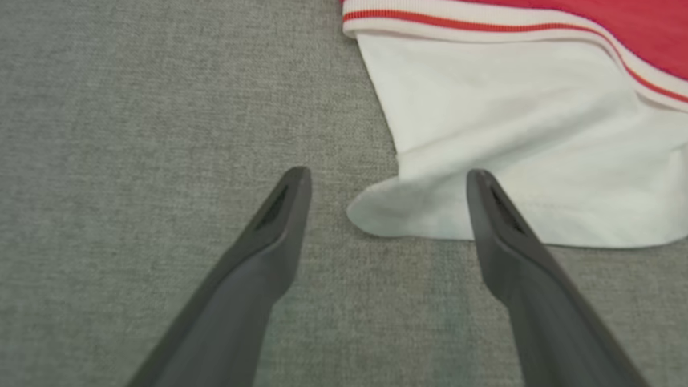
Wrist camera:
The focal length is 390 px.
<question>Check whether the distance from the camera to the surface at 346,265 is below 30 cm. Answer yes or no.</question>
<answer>yes</answer>
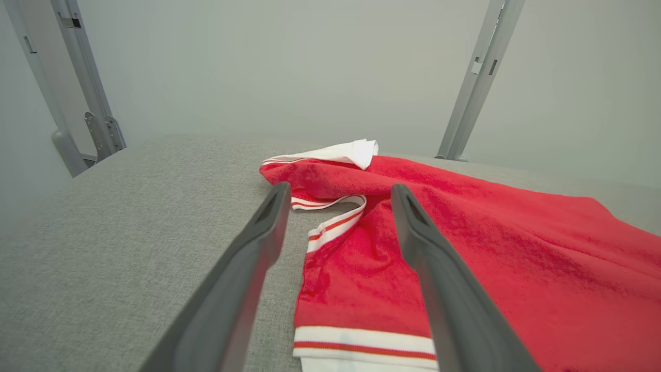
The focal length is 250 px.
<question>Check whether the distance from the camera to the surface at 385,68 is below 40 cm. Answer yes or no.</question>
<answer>no</answer>
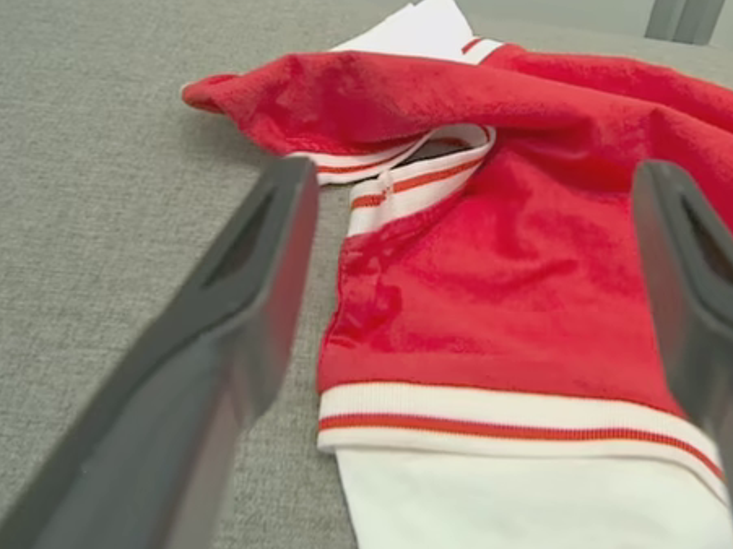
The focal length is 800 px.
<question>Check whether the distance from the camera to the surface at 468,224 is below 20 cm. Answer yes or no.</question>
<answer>no</answer>
